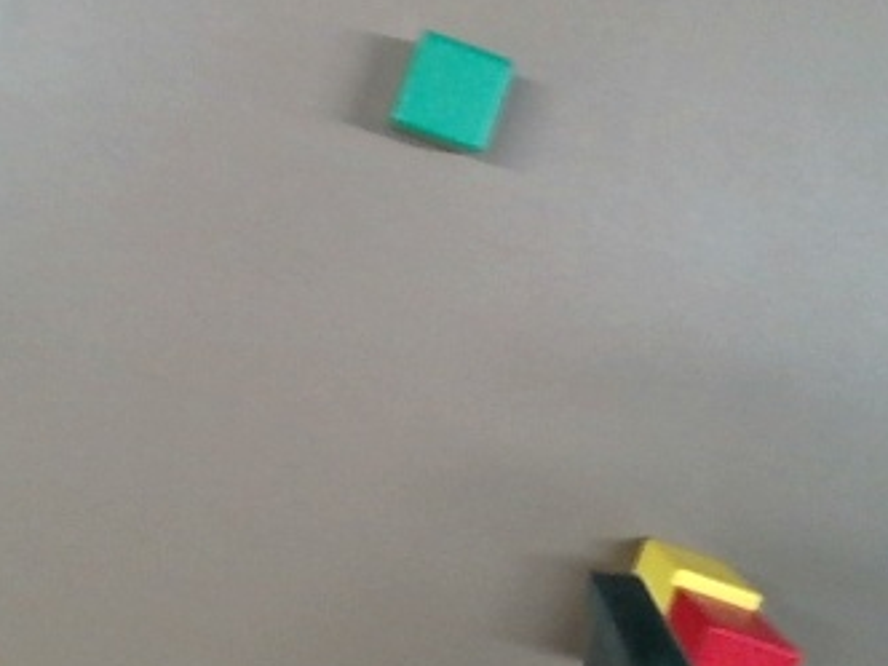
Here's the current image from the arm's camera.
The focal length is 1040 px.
In camera directions, the red block at (734, 651) must be moved to the green cube at (456, 81) by 13.4 cm left, 28.2 cm up and 2.6 cm forward.
Relative to the green cube at (456, 81), the yellow block at (670, 565) is on the right in the image.
The vertical direction in the picture that takes the yellow block at (670, 565) to the green cube at (456, 81) is up.
